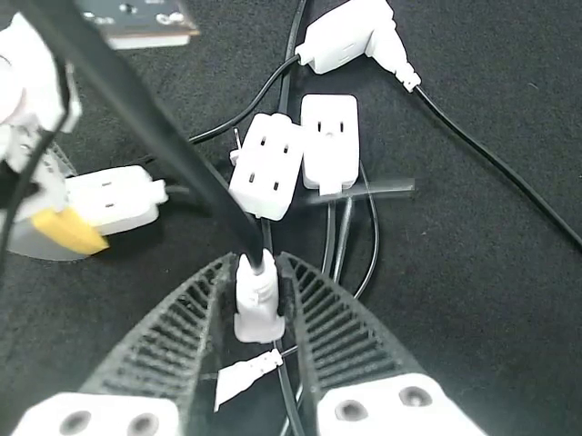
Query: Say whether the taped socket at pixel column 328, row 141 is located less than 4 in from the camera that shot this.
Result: no
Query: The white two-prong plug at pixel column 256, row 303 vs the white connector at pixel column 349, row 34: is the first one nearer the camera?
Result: yes
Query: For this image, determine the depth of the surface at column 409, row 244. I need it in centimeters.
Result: 21.8 cm.
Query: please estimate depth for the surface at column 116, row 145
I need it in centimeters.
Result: It's roughly 23.7 cm from the lens.
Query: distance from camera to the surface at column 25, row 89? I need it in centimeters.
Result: Maybe 12.2 cm.
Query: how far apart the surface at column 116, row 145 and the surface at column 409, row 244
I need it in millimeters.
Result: Straight line: 172 mm.
